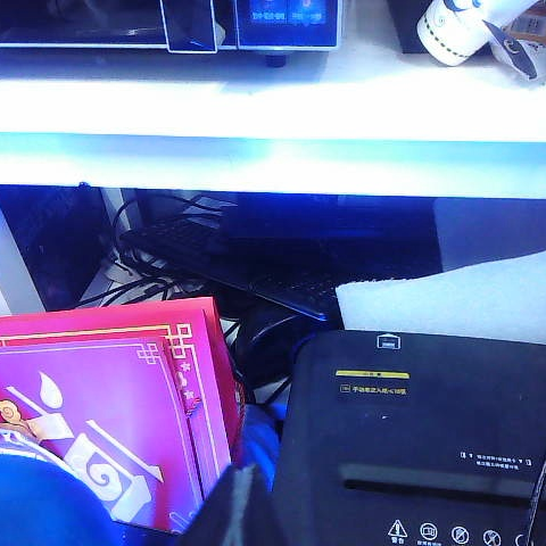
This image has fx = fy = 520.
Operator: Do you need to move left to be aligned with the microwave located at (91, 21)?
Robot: Yes.
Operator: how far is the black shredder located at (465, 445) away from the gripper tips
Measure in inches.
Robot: About 14.1in.
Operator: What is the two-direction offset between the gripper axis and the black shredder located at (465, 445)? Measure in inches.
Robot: Right 5.6in / down 9.7in.
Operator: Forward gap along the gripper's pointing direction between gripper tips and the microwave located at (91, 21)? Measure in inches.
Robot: About 16.0in.
